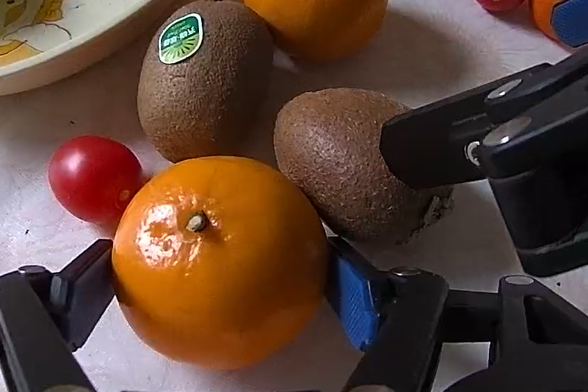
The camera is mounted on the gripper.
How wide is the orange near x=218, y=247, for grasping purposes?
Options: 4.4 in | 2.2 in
2.2 in
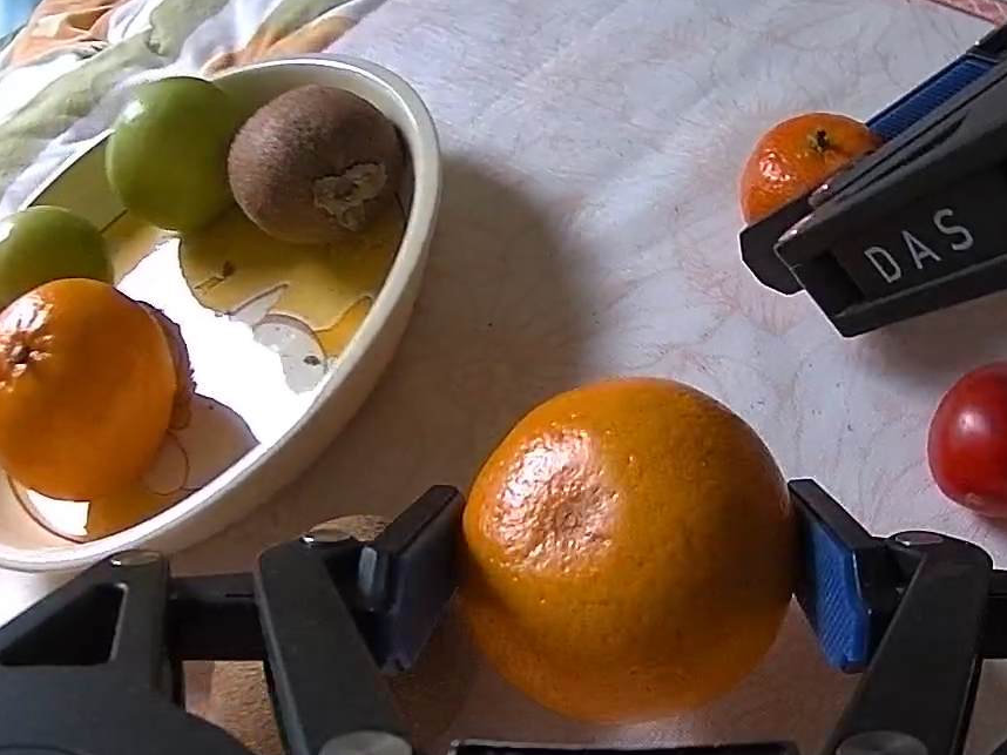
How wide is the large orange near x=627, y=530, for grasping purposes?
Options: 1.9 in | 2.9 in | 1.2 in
1.9 in
